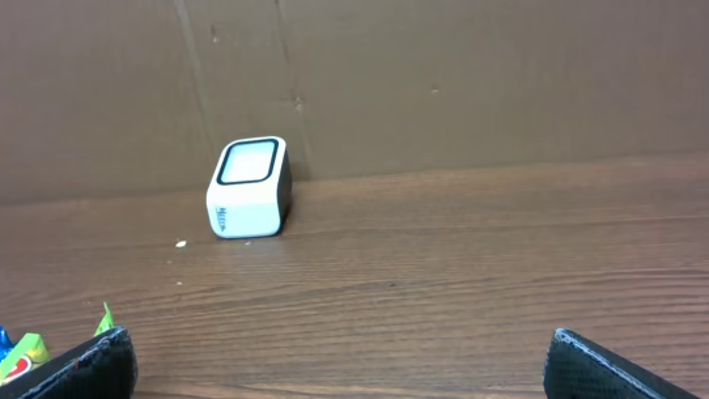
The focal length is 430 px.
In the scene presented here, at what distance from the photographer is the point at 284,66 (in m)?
0.584

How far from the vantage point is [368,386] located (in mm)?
304

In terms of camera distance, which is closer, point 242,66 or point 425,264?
point 425,264

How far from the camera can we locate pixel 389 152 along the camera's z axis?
2.037 ft

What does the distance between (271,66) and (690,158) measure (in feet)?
1.837

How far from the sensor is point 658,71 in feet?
1.751

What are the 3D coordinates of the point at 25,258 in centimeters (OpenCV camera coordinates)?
(-43.9, 7.9, 54.5)

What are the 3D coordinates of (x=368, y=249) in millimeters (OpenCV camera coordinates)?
(14, 54, 460)

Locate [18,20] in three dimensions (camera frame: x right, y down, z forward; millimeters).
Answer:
(-497, -265, 600)

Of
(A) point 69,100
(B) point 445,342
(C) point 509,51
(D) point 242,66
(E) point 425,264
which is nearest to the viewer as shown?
(B) point 445,342

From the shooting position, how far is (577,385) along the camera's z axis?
3.32 inches

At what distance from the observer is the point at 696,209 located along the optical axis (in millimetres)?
449

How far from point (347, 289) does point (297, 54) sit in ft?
1.112

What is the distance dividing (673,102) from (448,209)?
0.322 meters

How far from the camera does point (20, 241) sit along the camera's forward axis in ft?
1.945

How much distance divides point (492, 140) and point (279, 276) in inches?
13.83

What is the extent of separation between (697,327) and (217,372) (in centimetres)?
36.0

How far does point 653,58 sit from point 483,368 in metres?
0.458

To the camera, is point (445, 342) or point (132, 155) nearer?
point (445, 342)

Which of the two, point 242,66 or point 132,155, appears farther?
point 132,155

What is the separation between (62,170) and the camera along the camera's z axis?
0.704m

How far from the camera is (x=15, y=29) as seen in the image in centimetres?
60.6

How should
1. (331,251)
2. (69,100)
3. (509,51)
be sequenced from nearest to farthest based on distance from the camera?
(331,251) < (509,51) < (69,100)
